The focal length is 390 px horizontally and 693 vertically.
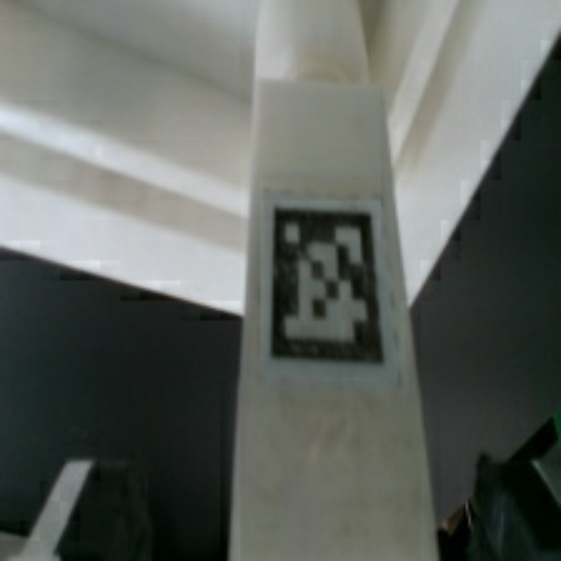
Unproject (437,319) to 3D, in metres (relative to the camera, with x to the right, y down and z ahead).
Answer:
(0.077, 0.012, 0.200)

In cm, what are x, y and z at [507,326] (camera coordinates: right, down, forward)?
(11.4, 1.5, 20.4)

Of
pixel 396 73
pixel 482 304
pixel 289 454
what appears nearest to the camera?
pixel 289 454

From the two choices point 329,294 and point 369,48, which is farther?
point 369,48

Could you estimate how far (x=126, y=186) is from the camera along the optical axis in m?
0.126

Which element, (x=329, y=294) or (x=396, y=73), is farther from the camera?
(x=396, y=73)

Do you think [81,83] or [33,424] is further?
[33,424]

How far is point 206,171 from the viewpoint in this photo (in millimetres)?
120

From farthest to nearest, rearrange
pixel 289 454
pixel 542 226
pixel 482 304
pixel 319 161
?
1. pixel 482 304
2. pixel 542 226
3. pixel 319 161
4. pixel 289 454

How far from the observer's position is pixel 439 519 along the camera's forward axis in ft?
1.057

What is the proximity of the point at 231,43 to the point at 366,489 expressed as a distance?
9.5cm

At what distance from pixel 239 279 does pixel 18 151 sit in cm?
7.0

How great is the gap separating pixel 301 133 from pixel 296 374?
34mm

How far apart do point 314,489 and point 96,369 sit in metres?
0.191

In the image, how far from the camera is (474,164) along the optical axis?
11.6 centimetres

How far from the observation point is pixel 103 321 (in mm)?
198

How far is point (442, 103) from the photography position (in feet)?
0.351

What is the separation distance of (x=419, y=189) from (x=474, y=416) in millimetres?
160

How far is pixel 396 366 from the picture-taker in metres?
0.068

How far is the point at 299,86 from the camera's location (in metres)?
0.092

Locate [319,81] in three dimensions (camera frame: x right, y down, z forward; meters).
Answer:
(0.009, -0.027, 0.098)

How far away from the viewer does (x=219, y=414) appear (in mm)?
244
